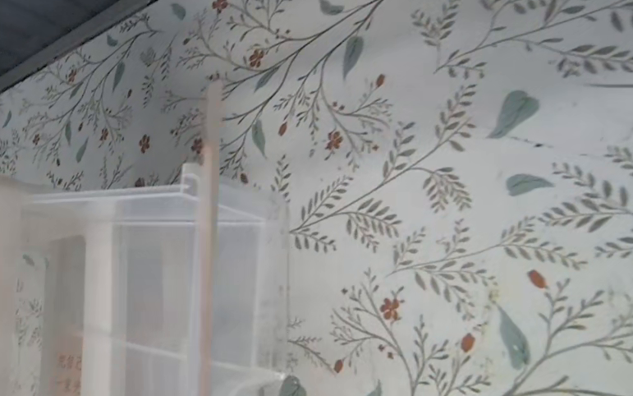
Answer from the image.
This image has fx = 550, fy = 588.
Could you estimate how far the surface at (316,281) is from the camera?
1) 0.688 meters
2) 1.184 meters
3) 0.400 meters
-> 3
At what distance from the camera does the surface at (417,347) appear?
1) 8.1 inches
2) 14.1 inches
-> 2
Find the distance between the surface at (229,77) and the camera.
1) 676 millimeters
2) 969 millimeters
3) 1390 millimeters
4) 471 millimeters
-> 4
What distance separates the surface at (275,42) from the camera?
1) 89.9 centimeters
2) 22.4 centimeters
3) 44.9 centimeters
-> 3
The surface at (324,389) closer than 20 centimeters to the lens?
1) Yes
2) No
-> 2
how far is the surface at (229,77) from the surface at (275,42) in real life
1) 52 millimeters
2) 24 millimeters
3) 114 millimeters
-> 1
